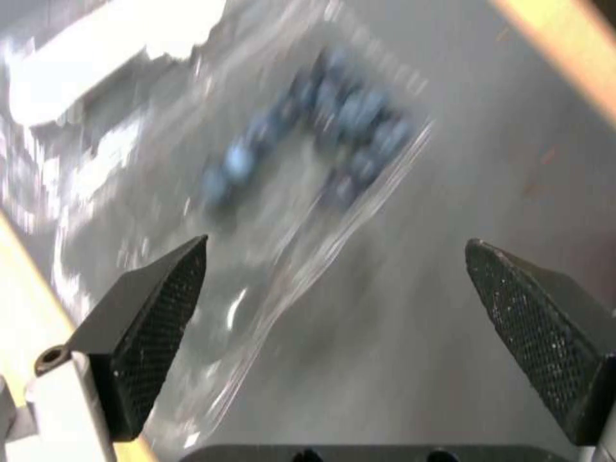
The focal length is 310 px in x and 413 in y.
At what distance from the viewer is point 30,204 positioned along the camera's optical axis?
16.5 centimetres

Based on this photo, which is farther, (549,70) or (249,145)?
(549,70)

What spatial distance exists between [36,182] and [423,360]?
232mm

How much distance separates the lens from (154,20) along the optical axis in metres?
0.212

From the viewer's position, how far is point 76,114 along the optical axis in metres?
0.184

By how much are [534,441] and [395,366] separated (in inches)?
3.60

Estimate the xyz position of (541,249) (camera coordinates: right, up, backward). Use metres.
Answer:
(0.172, -0.009, -0.228)

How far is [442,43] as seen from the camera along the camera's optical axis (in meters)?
0.271

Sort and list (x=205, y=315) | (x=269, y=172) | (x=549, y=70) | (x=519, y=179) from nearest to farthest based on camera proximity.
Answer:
(x=205, y=315) < (x=269, y=172) < (x=519, y=179) < (x=549, y=70)

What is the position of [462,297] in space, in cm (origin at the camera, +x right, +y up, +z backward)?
(10.1, -3.2, -20.4)

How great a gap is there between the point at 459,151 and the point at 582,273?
113 millimetres

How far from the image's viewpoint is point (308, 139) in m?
0.213

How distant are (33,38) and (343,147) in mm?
202

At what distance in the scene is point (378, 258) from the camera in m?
0.199

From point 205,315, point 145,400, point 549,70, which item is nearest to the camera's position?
point 145,400

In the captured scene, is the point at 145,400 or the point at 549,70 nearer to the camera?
the point at 145,400

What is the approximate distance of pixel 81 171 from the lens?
0.175m

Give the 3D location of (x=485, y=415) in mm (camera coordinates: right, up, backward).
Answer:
(105, -81, -184)

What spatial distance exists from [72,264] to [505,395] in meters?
0.254

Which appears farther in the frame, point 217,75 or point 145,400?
point 217,75

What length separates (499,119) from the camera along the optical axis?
0.259 metres

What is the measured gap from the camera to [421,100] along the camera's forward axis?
0.246 metres
